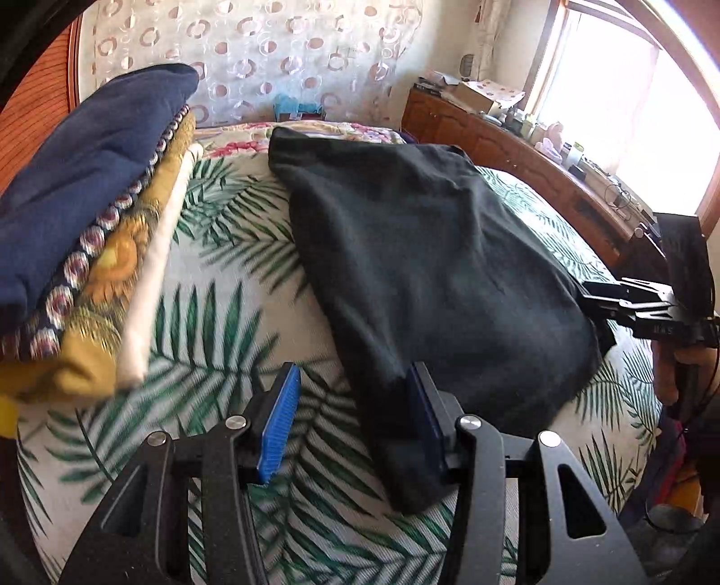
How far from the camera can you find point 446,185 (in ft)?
0.782

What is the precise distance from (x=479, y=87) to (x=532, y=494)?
2.063 m

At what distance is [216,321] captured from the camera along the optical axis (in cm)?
13.7

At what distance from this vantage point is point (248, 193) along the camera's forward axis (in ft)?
0.702

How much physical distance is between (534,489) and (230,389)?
0.127 meters

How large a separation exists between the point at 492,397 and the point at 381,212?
0.150 meters

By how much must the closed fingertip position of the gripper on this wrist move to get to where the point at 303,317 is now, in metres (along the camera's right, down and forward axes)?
(-0.027, -0.028, 0.020)

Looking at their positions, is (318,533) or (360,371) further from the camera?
(360,371)

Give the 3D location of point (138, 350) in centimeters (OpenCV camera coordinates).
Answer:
(-10.7, 2.3, 10.7)

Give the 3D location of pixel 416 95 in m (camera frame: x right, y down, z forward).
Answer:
(0.460, -1.527, 1.583)

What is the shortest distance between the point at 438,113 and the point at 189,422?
200.9cm

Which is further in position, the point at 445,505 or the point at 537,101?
the point at 537,101

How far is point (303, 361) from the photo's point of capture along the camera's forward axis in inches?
5.33

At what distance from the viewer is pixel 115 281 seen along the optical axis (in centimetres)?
10.6

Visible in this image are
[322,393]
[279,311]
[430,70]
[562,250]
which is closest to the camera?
[322,393]

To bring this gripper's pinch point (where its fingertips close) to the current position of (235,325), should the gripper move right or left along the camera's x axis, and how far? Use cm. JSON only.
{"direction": "left", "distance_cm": 6.2}

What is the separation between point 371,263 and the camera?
0.552 feet

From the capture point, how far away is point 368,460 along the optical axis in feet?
0.369

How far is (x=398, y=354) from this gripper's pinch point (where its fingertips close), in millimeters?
26

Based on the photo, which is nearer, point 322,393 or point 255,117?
point 322,393

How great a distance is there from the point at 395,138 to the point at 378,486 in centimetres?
132.4

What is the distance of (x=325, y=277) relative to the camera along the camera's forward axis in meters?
0.160

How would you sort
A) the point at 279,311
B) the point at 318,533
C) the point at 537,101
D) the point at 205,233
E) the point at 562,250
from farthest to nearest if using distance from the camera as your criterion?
the point at 537,101, the point at 562,250, the point at 205,233, the point at 279,311, the point at 318,533

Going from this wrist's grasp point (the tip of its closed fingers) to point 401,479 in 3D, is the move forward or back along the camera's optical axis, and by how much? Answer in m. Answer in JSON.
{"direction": "back", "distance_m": 0.027}

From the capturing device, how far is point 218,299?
0.477ft

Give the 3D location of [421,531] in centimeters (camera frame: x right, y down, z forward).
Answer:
(3.1, 10.3, 9.3)

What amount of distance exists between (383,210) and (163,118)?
0.207 meters
